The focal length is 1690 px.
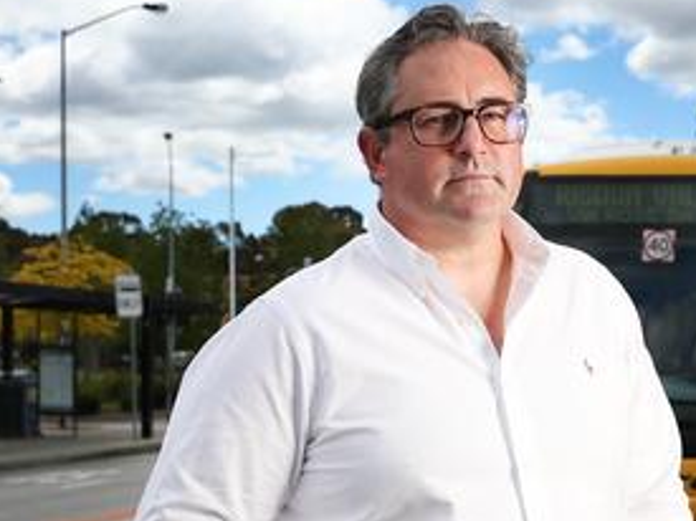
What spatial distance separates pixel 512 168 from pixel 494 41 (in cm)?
19

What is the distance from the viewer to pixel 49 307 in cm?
3278

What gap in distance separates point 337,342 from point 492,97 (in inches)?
17.3

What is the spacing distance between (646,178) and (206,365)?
964 cm

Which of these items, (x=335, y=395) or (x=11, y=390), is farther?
(x=11, y=390)

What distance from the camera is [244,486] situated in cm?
220

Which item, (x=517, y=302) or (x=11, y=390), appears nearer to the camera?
(x=517, y=302)

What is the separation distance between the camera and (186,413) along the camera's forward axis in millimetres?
2251

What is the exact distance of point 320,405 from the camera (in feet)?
7.24

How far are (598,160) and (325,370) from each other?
9914mm

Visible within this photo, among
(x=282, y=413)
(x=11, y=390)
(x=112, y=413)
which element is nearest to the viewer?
(x=282, y=413)

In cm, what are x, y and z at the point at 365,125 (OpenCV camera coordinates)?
(3, -20, 245)

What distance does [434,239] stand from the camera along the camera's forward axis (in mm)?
2402

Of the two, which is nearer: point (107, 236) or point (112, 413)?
point (112, 413)

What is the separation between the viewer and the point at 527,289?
2386 mm

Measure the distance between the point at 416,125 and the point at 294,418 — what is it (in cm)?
46

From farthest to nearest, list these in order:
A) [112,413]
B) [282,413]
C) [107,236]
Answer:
1. [107,236]
2. [112,413]
3. [282,413]

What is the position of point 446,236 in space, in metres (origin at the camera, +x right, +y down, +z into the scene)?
(0.14, -0.03, 2.39)

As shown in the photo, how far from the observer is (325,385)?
220 cm

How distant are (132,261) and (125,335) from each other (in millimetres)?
13816

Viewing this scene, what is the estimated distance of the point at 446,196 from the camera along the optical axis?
7.77 ft

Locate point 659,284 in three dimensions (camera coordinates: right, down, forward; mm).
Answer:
(2098, 162, 11309)

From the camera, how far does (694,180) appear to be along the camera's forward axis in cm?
1153
